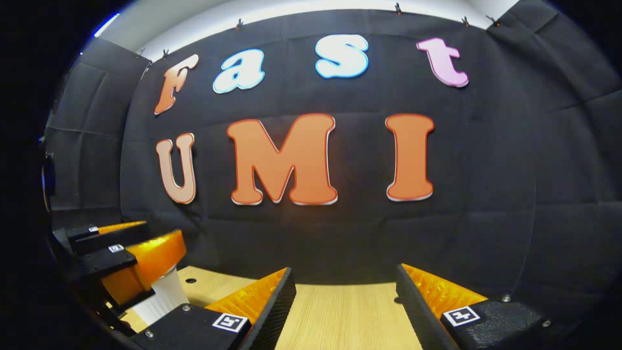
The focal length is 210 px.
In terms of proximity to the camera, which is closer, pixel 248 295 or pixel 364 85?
pixel 248 295

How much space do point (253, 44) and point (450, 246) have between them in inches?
36.19

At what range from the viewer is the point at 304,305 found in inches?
18.08

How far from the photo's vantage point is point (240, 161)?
550 mm

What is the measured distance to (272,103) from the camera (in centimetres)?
53.5

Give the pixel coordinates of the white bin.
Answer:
[164,301]

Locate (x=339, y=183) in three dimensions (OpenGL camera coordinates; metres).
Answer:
(0.071, -0.022, -0.503)

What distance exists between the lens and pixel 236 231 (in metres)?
0.567

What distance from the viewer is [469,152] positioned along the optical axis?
44.7 cm

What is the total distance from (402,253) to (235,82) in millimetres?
740

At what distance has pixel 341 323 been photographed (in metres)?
0.381

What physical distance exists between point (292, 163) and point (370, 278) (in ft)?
1.428

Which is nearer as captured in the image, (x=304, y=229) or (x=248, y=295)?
(x=248, y=295)

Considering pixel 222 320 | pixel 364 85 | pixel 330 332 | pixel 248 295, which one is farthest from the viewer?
pixel 364 85

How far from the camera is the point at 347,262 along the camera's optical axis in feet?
1.670

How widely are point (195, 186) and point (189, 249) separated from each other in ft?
0.927

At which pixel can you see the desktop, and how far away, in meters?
[349,323], 0.376 meters

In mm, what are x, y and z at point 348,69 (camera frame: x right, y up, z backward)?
(92, 322, -478)

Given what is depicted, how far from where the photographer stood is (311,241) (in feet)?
1.716
